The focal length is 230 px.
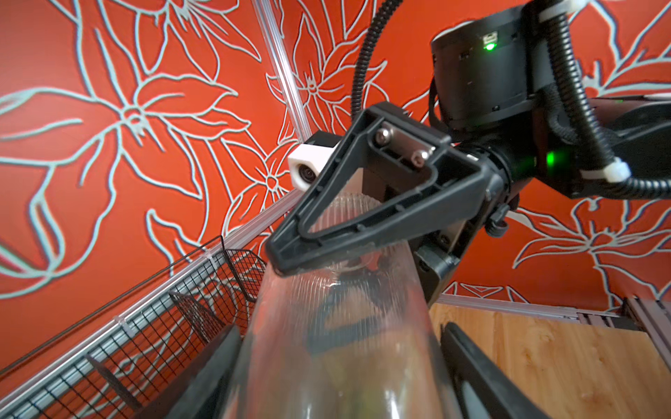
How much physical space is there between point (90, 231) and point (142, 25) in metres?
0.333

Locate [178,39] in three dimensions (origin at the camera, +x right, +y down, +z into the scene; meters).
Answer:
(-0.313, -0.297, 0.456)

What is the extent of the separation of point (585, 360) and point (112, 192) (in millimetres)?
896

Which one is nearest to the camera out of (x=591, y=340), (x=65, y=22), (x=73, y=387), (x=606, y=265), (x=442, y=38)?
(x=442, y=38)

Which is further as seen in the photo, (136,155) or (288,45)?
(288,45)

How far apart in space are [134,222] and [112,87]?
7.89 inches

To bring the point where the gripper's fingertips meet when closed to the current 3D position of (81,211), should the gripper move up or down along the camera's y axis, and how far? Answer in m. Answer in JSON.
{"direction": "up", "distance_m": 0.039}

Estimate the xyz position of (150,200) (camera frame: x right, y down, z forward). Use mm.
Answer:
(-323, -4, 402)

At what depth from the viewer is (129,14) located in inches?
15.37

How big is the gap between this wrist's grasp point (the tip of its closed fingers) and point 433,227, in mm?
60

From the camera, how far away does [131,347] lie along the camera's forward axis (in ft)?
1.181

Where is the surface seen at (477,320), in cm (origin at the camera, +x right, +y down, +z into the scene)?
(35.5, 28.4, 60.7)

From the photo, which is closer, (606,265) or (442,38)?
(442,38)

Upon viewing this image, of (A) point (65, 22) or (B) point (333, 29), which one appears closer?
(A) point (65, 22)

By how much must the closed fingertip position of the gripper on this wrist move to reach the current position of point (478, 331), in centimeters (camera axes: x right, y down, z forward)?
(34.4, 24.9, 48.7)

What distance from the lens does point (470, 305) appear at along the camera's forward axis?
2.184 ft

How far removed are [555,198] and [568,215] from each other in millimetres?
48

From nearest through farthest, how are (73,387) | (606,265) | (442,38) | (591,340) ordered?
(442,38) → (73,387) → (591,340) → (606,265)

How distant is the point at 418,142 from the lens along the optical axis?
0.114 metres

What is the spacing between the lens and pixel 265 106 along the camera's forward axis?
2.095 feet

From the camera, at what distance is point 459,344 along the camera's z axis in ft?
0.265

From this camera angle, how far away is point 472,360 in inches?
2.88

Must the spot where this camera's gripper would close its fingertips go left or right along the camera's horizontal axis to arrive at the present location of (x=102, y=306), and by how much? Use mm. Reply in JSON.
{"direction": "left", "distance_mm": 319}

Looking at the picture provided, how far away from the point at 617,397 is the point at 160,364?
0.787 metres

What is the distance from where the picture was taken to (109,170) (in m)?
0.359

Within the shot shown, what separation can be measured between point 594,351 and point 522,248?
0.723 feet

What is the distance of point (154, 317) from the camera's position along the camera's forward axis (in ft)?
1.237
